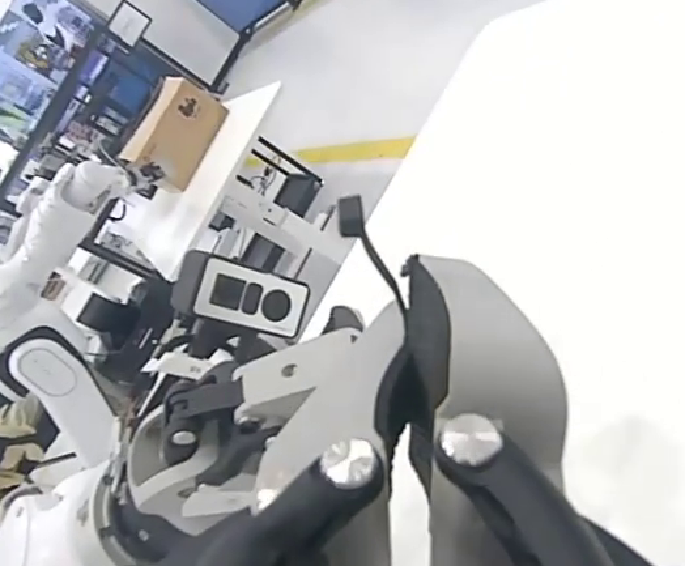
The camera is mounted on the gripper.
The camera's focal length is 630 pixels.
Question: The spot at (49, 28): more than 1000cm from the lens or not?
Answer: nope

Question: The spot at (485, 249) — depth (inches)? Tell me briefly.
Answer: The camera is separated from the spot at (485, 249) by 19in.

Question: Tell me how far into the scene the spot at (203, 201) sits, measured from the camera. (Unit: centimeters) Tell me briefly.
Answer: The distance from the camera to the spot at (203, 201) is 157cm.

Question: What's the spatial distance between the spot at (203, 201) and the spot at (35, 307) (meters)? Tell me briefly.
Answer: The vector from the spot at (203, 201) to the spot at (35, 307) has a length of 0.49m.

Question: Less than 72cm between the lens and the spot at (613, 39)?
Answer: yep

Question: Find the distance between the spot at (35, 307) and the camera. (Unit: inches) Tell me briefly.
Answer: The estimated depth of the spot at (35, 307) from the camera is 62in.

